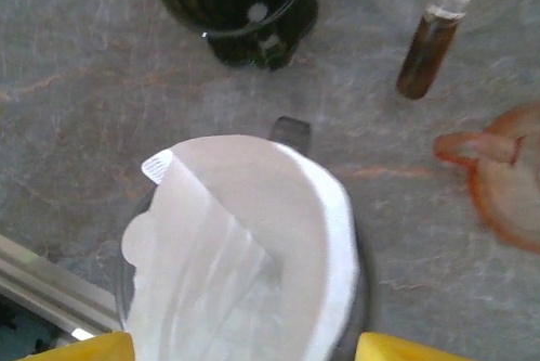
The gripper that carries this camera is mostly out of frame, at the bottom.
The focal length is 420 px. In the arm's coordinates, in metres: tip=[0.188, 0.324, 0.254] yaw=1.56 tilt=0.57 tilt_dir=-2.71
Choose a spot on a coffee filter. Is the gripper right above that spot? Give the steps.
Coffee filter: pixel (251, 296)
Spot straight below the gripper: (328, 257)
Gap right in the picture ≈ -0.028 m
Gap up in the picture ≈ -0.009 m
Picture right, in the arm's axes = (cos(yaw), sin(yaw)) = (cos(1.56), sin(1.56)) = (0.011, 1.000)
Picture up, in the arm's axes = (-sin(yaw), cos(yaw)) = (-1.000, 0.011)
Move = gap right * picture right + gap up * picture up = -0.028 * (0.011, 1.000) + (-0.009) * (-1.000, 0.011) = (0.009, -0.028) m
Target = tip + move = (0.188, 0.324) + (0.009, -0.028) = (0.197, 0.296) m
Distance to move = sqrt(0.009^2 + (-0.028)^2) = 0.029 m
Lined up (within 0.02 m)? 0.029 >= 0.02, so no
